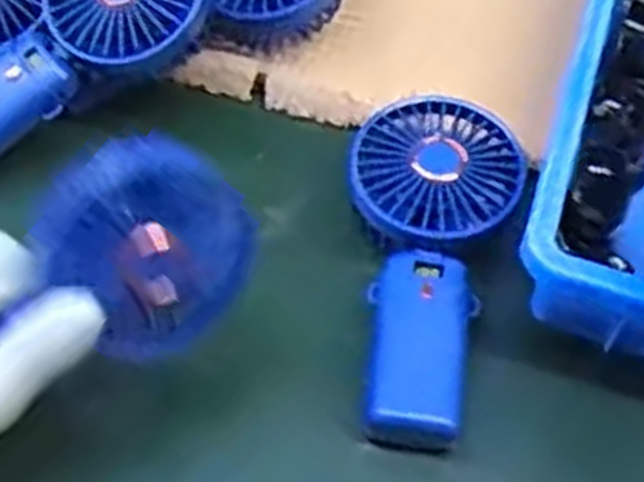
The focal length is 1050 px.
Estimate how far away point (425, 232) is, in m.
0.49
